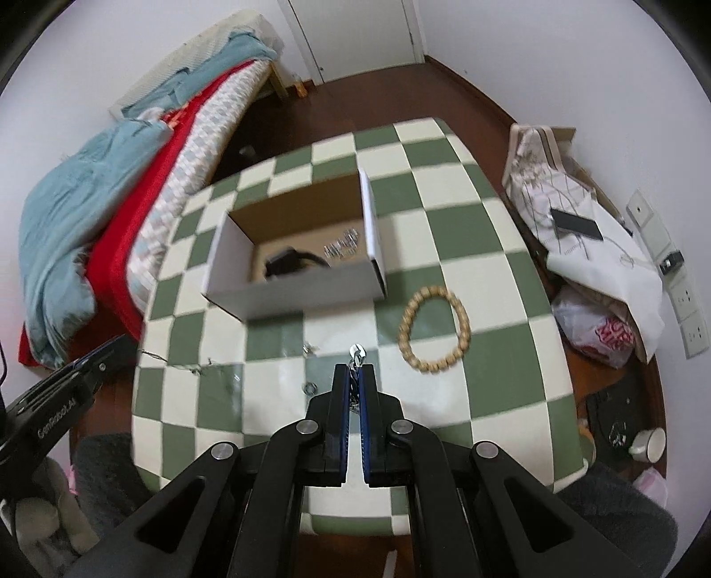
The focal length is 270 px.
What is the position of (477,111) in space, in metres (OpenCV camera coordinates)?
(0.653, -1.006, 1.083)

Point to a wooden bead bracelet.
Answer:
[434, 329]

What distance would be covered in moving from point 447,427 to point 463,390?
36 mm

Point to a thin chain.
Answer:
(195,371)

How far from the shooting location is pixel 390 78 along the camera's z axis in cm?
147.4

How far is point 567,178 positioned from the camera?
55.5cm

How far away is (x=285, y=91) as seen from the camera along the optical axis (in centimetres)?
168.0

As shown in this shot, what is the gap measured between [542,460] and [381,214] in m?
0.322

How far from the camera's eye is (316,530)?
191 millimetres

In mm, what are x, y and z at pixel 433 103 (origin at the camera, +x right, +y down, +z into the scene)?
(448, -1109, 1187)

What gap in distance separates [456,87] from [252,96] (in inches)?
48.27

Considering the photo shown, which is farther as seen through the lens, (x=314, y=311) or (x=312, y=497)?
(x=314, y=311)

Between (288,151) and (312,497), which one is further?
(288,151)

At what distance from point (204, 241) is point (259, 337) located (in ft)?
0.759

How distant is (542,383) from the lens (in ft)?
0.651

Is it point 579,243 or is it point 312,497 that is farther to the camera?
point 579,243

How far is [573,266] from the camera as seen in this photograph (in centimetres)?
44.3

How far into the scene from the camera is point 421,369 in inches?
9.18

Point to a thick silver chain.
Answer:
(356, 356)

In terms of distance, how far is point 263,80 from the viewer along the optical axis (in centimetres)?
124.9

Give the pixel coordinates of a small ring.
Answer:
[310,388]
